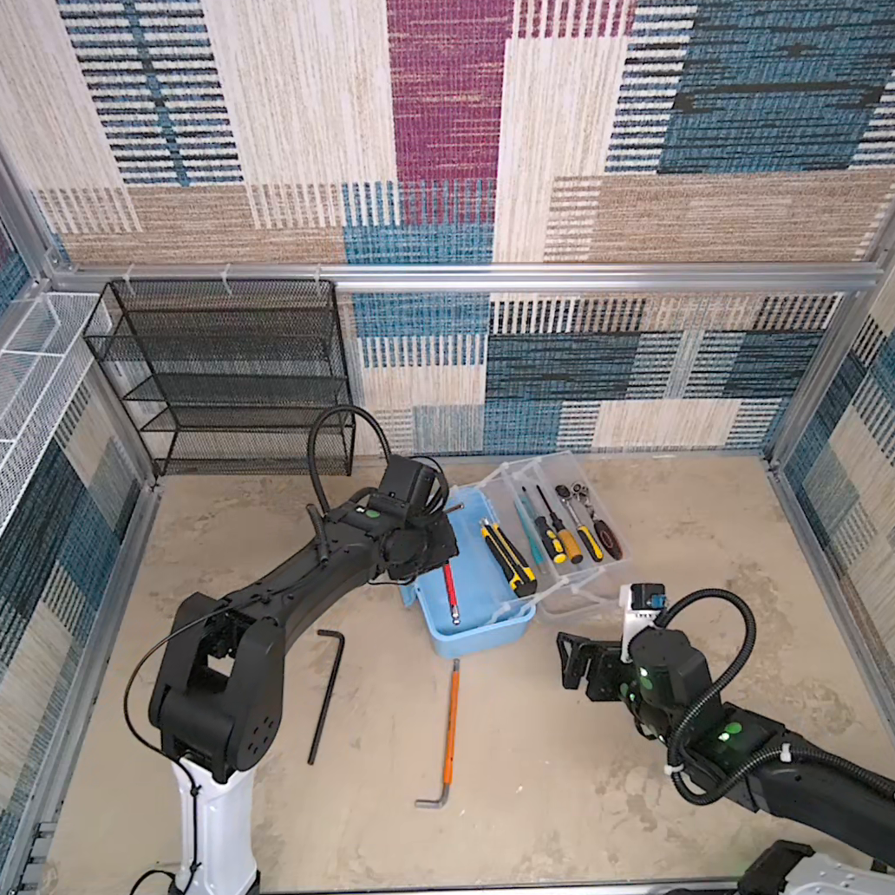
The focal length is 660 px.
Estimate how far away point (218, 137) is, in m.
0.825
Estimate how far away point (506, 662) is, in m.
0.957
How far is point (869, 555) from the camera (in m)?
1.027
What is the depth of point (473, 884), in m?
0.792
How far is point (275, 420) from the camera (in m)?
1.189
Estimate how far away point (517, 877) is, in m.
0.792
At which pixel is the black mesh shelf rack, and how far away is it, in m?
(217, 375), 1.126 m
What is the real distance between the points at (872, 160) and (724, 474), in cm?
52.8
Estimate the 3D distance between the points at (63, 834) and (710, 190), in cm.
120.3
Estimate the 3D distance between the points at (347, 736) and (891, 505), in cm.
86.1
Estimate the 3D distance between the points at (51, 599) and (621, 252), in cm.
98.0
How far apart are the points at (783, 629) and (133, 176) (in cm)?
111.8
